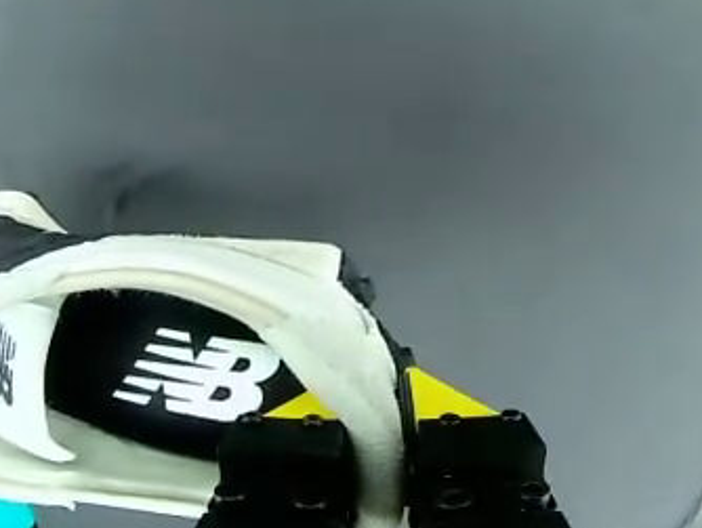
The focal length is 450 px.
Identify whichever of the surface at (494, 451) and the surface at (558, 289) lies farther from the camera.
The surface at (558, 289)
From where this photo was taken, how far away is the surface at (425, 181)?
34.4 centimetres
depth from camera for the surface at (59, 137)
34.7 centimetres
